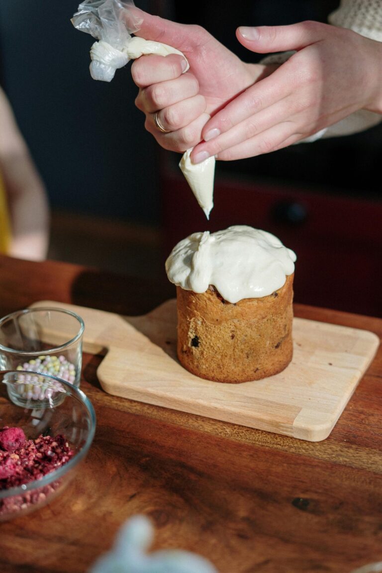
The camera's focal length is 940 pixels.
How far does the golden cake crust at x=235, y=334 lie from the point of view of this shot? Reply in plain English.
=> The golden cake crust at x=235, y=334 sits about 67.3 cm away.
How far does the point at x=16, y=383 lie from the point of view of this shot? Reply in plain English.
=> The point at x=16, y=383 sits about 63.2 cm away.
How far does the small round cake at x=233, y=304 lie from the point of view of this shot? Reply in plain English.
=> The small round cake at x=233, y=304 sits about 66.2 cm away.
How far does the point at x=228, y=471 lie from the point of view of this shot? Reply in plain English.
=> The point at x=228, y=471 sits about 59.9 cm away.
